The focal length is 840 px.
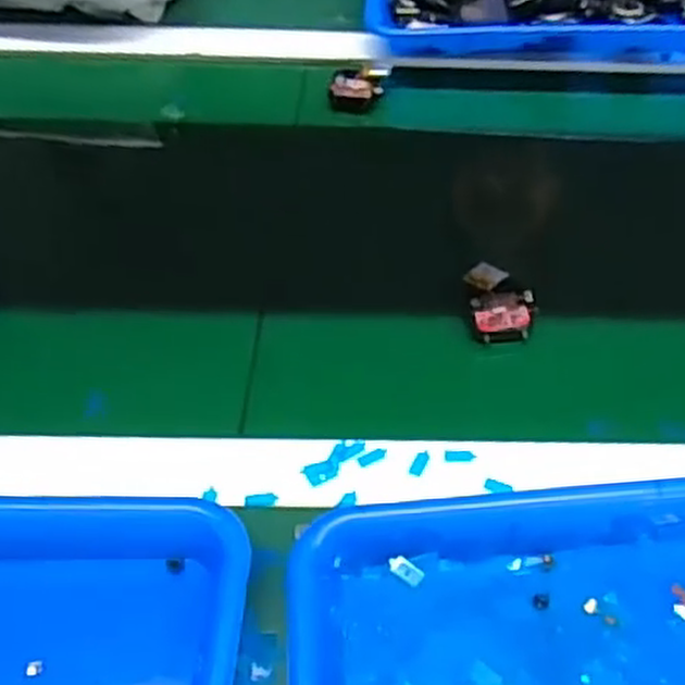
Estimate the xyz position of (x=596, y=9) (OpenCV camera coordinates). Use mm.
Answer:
(206, -267, 686)

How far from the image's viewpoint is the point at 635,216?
1.051 metres

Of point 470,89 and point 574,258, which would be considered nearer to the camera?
point 470,89

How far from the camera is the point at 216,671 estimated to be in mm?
325

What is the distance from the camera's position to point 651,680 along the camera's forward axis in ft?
1.078

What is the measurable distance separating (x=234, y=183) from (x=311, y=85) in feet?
3.754

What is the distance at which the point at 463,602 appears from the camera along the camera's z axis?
36.1 centimetres

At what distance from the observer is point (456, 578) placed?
369mm

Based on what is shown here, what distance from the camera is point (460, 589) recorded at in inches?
14.40

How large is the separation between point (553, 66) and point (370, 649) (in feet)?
1.715

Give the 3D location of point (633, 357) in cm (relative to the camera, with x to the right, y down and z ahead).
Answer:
(17.0, 0.8, 47.4)

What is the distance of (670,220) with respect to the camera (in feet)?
3.364

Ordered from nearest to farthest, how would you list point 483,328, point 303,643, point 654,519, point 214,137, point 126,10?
point 303,643, point 654,519, point 483,328, point 126,10, point 214,137

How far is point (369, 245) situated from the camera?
5.751 ft

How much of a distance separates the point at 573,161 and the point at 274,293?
0.961 meters

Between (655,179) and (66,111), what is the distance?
66.4cm

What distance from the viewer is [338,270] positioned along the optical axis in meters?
1.837

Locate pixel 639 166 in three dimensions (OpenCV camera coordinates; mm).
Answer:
(368, -216, 1025)

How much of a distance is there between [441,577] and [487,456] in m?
0.078

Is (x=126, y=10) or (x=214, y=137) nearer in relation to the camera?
(x=126, y=10)

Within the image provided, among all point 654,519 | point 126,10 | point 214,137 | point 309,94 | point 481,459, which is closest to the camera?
point 654,519

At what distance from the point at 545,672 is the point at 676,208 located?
2.683ft

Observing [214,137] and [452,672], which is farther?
[214,137]
